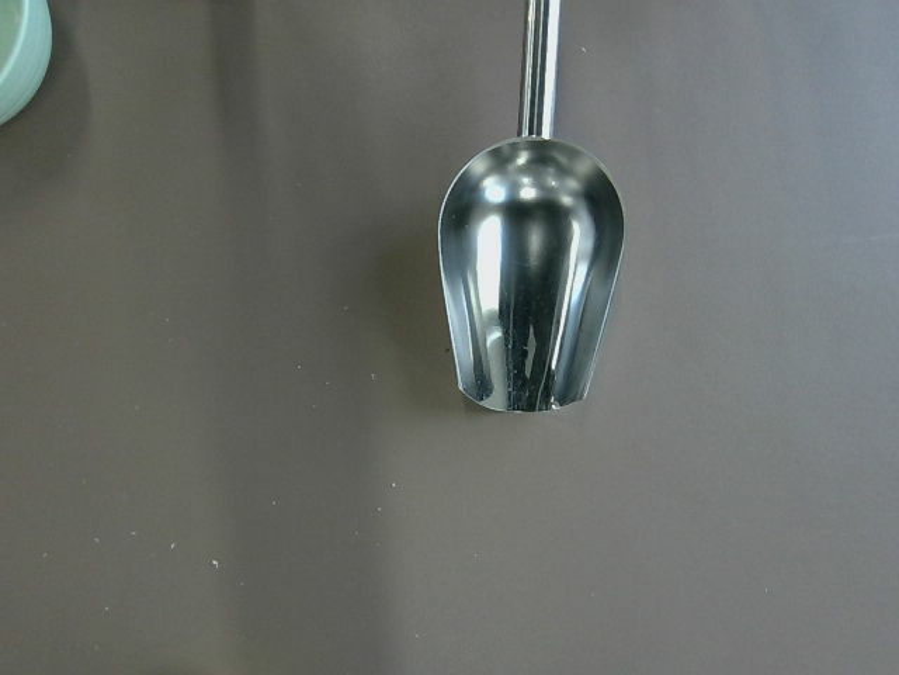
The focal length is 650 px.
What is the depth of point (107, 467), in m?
0.38
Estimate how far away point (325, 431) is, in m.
0.38
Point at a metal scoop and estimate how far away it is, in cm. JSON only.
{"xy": [531, 290], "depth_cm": 34.9}
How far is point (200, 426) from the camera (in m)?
0.38
